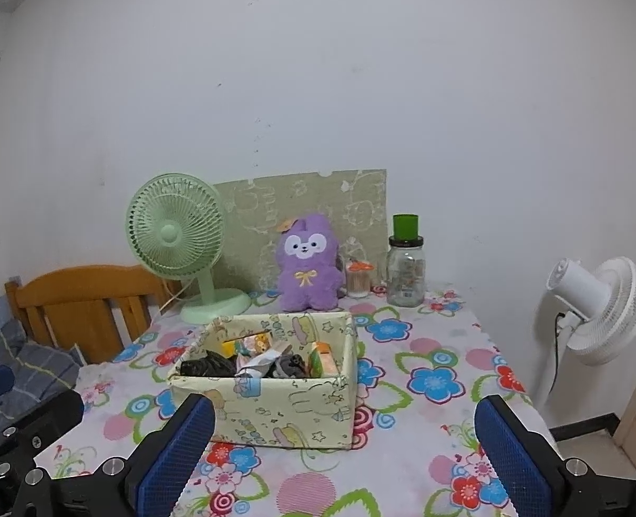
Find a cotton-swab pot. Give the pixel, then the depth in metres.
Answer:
(360, 280), 0.713 metres

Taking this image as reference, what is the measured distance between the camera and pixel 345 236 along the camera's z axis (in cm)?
77.7

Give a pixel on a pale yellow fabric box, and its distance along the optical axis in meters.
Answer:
(289,409), 0.290 meters

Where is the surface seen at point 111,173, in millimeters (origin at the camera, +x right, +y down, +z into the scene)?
(-600, -268, 783)

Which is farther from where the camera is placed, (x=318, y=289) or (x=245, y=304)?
(x=245, y=304)

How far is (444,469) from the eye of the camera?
10.03 inches

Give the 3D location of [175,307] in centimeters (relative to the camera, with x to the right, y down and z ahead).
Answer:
(-36.5, 11.5, 76.6)

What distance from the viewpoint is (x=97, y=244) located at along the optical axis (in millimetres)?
842

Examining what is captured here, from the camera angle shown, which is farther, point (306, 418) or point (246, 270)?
point (246, 270)

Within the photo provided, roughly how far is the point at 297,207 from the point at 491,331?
616 millimetres

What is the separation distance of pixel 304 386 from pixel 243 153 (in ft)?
2.04

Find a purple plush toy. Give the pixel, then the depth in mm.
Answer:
(306, 264), 677 mm

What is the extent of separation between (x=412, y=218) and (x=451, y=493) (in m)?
0.49

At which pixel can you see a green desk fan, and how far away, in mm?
(178, 240), 574 mm

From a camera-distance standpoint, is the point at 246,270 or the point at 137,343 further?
the point at 246,270

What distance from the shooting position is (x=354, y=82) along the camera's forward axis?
67.7 centimetres

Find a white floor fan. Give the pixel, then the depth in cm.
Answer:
(598,308), 53.9 cm

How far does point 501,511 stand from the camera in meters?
0.19

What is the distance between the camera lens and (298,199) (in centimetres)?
76.7

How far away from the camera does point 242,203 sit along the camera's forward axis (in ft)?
2.57

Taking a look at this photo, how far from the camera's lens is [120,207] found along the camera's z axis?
0.81 m

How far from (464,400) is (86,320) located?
44.08 inches
